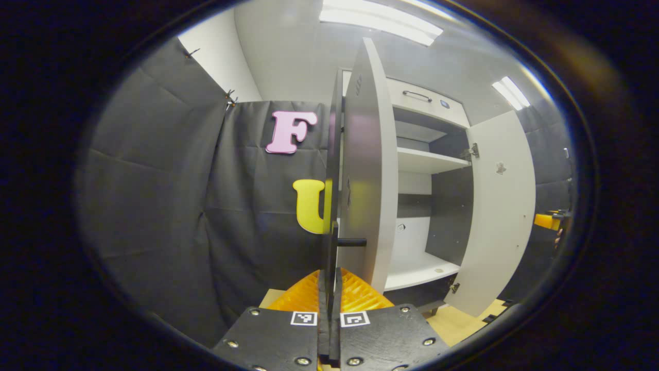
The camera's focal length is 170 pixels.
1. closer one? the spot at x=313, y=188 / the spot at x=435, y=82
The spot at x=313, y=188.
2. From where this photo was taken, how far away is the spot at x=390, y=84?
0.407 m.
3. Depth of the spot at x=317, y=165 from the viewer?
0.843 m.
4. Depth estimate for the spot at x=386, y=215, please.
0.126 m.
